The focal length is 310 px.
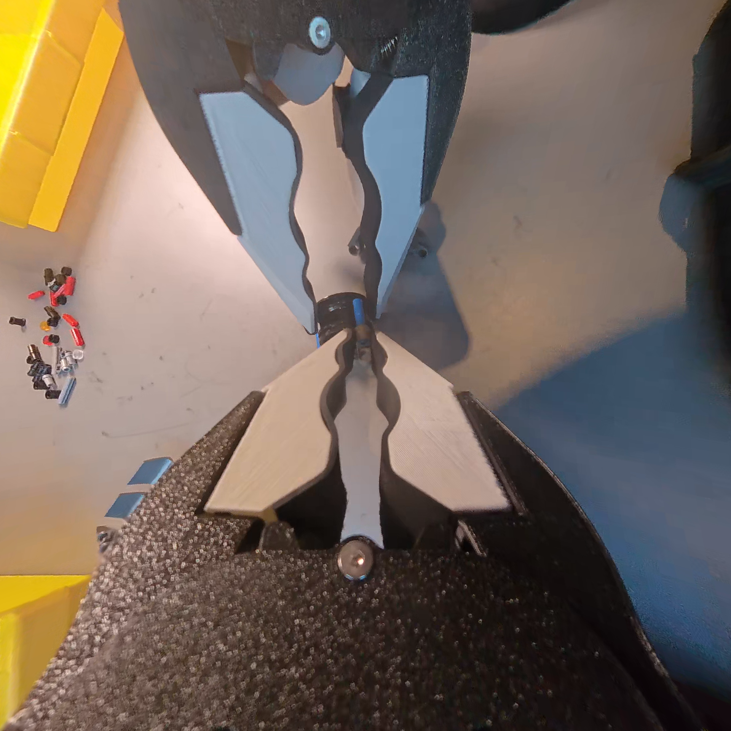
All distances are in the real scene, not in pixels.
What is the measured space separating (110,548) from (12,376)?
0.685 feet

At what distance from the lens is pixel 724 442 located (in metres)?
0.129

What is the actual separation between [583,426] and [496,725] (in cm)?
13.9

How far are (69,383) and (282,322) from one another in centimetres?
19.7

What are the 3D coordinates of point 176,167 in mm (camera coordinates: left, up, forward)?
(148, 155, 240)

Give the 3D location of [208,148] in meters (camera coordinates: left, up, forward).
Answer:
(0.048, 0.067, 0.094)

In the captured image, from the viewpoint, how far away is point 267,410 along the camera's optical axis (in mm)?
89

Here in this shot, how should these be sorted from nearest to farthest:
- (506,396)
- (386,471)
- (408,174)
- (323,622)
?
1. (323,622)
2. (386,471)
3. (408,174)
4. (506,396)

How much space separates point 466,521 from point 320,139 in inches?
9.27

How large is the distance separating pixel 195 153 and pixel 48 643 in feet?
0.916

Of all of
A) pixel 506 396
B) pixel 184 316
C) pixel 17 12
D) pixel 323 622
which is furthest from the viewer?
pixel 17 12

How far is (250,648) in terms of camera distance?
0.139 feet

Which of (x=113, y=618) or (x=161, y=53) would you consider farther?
(x=161, y=53)

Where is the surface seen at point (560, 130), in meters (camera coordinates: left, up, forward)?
(-0.102, 0.122, 0.160)

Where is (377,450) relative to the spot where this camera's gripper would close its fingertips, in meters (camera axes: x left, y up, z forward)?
(-0.007, -0.062, 0.020)

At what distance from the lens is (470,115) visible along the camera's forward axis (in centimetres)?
17.5

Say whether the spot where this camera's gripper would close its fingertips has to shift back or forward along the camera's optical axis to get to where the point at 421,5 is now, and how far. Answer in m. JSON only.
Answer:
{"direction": "back", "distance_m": 0.067}

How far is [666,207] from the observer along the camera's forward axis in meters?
0.143

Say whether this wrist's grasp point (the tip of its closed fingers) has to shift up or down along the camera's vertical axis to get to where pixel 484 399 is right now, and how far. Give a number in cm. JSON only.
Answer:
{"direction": "down", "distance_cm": 3.2}

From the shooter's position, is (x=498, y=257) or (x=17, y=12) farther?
(x=17, y=12)

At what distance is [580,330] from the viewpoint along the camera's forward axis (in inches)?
5.86

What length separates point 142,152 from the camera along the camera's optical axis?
0.831 feet

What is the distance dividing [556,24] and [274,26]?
180 millimetres

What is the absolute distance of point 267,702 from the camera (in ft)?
0.125

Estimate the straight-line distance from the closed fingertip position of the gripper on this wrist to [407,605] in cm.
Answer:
11.8

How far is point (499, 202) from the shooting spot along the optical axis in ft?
0.544

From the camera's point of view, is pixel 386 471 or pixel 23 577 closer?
pixel 386 471
